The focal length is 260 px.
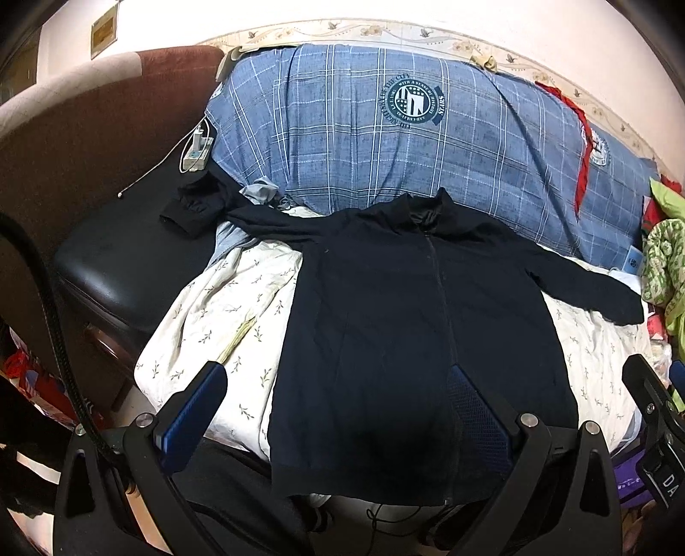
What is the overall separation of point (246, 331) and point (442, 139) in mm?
619

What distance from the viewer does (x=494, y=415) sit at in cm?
6.9

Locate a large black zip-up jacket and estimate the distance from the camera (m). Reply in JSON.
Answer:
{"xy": [411, 325], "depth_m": 0.404}

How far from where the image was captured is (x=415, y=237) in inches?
22.81

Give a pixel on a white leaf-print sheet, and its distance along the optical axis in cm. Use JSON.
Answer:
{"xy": [223, 308], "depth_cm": 42.9}

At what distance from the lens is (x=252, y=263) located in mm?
516

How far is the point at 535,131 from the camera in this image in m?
0.472

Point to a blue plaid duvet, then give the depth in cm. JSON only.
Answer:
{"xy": [385, 141], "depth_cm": 57.9}

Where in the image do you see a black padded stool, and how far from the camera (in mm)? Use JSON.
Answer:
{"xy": [124, 265], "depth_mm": 382}

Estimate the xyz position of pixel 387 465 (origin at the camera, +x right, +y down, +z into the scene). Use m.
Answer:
(0.060, 0.220, 0.272)

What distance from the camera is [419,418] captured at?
0.309 m

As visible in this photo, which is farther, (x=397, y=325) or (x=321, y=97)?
(x=321, y=97)

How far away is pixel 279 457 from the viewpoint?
28.1 centimetres

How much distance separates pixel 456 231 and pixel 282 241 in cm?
39.7

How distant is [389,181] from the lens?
0.617 meters

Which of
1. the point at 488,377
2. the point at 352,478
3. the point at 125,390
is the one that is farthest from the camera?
the point at 125,390

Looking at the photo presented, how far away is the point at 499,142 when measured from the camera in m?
0.517

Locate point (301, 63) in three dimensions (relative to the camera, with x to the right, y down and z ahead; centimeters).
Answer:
(-9.9, -60.2, 51.8)

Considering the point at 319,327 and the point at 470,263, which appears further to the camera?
the point at 470,263

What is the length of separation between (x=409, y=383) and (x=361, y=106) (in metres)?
0.623

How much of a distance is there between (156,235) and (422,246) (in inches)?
22.55
